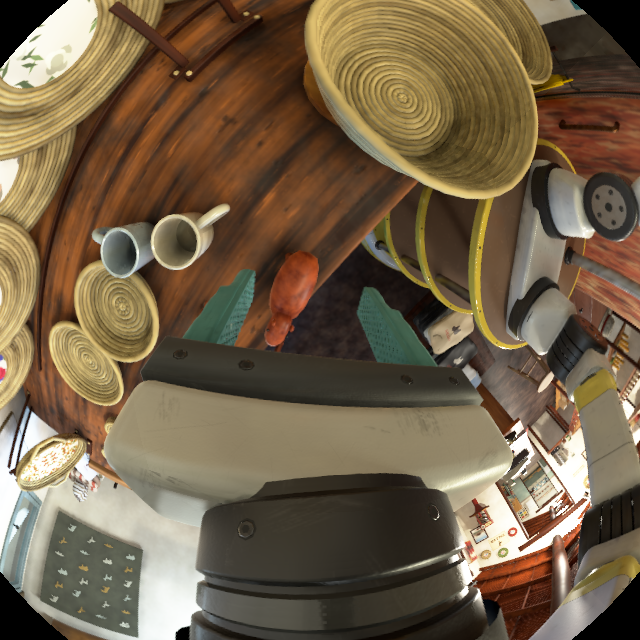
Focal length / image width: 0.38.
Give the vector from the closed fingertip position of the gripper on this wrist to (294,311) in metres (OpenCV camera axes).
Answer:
(-0.022, 0.011, 0.107)

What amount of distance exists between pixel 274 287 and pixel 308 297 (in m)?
0.042

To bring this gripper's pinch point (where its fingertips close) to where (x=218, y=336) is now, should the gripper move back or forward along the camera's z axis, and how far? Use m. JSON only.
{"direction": "back", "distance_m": 0.090}

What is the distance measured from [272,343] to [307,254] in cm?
11.7

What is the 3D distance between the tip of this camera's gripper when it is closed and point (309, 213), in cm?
16.5

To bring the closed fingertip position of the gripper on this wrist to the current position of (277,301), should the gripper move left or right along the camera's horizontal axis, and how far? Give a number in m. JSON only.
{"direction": "left", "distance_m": 0.041}

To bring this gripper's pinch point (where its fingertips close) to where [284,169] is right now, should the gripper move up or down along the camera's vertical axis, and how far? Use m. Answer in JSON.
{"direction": "up", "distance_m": 0.169}

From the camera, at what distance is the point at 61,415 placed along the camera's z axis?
0.389 m

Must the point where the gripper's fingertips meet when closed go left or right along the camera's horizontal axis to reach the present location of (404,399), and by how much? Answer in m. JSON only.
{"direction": "right", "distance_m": 0.034}

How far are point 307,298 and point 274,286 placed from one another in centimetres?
4.2

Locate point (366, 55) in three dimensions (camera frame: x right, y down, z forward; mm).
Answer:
(60, -340, 178)

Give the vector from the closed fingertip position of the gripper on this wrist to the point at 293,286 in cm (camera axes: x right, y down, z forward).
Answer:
(-2.1, -1.7, 8.9)

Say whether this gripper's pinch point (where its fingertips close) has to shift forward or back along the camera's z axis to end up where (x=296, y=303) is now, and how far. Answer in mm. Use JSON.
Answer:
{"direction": "forward", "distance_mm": 100}

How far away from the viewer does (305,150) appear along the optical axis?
10.19 inches

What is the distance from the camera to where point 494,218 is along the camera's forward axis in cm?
36.0

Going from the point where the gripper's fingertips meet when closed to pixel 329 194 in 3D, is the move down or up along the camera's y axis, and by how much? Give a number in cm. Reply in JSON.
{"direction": "up", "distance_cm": 14.3}

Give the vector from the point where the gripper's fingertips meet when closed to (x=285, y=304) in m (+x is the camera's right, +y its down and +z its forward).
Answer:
(-0.031, 0.003, 0.098)

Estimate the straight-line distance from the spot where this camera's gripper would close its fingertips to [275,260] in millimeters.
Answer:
159

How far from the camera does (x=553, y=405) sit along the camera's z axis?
3220mm

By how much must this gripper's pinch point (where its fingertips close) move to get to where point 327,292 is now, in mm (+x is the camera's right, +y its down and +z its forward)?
(51, -132, 1175)
